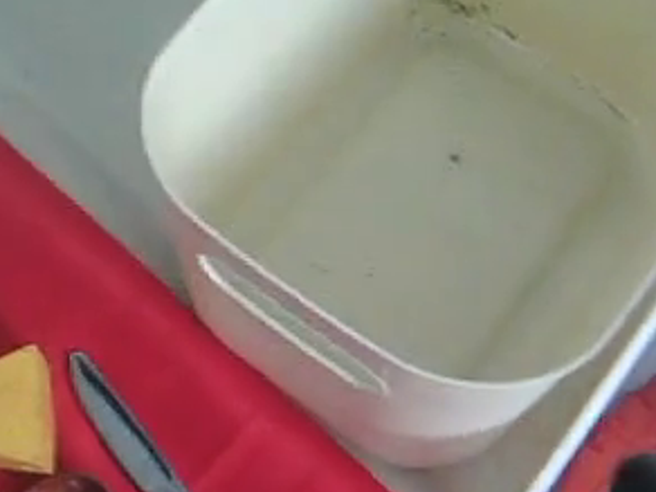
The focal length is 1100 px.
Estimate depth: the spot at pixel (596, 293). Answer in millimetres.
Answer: 494 millimeters
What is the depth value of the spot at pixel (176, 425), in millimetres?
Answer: 465 millimeters
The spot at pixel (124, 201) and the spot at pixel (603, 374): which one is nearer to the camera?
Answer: the spot at pixel (603, 374)
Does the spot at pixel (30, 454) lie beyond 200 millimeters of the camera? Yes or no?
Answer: yes
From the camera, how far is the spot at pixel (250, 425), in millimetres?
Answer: 463 millimeters
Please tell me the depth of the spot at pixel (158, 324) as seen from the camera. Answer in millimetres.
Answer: 478 millimeters
